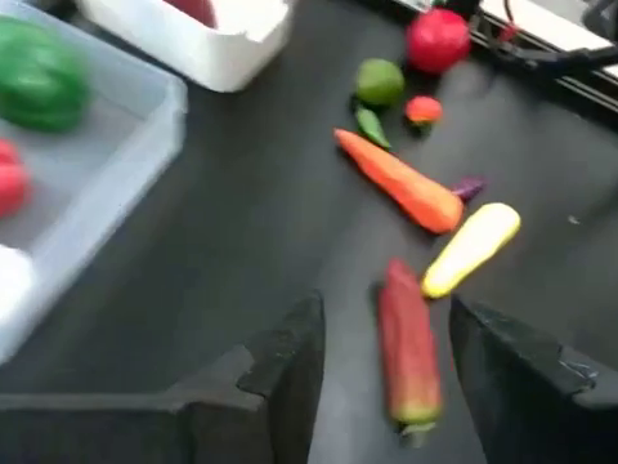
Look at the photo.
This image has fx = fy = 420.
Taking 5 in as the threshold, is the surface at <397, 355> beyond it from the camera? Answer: Yes
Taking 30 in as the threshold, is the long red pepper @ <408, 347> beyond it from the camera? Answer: No
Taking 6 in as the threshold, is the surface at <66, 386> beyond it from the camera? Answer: Yes
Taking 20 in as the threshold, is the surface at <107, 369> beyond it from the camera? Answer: No
